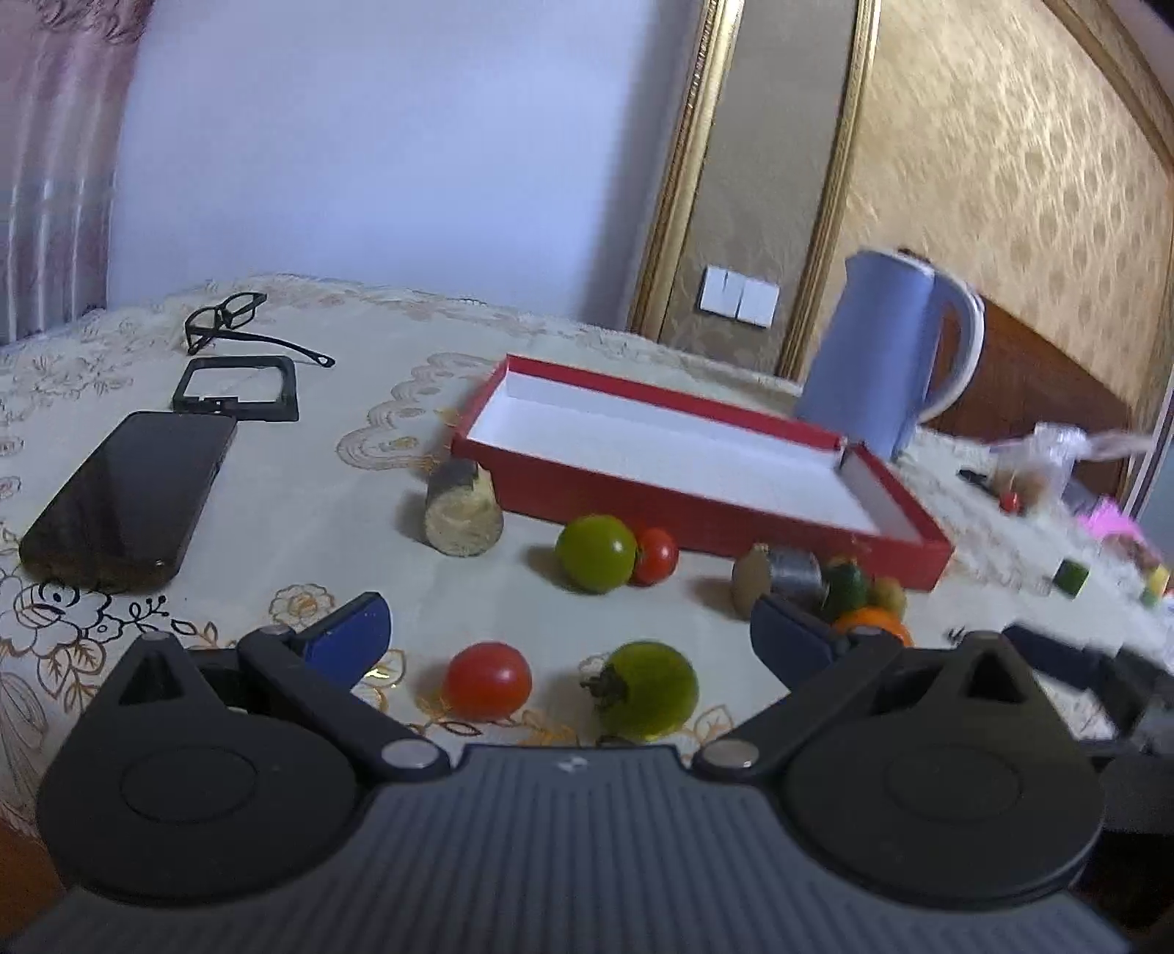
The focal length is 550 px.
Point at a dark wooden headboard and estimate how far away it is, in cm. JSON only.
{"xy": [1025, 382], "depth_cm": 121.7}
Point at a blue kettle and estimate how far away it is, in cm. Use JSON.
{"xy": [866, 385], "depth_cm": 54.4}
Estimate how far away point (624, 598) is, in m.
0.24
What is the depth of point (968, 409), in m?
1.20
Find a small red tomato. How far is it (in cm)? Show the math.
Pixel: (658, 551)
Edges: (653, 584), (659, 528)
Apparent size = √((659 - 653)² + (584 - 528)²) = 56 px
Real size ≈ 2.6 cm
Distance from the camera = focal length × real size / apparent size = 550 × 2.6 / 56 = 25.5 cm
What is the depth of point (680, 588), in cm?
25.2
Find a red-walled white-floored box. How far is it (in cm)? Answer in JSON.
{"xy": [569, 442], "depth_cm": 38.3}
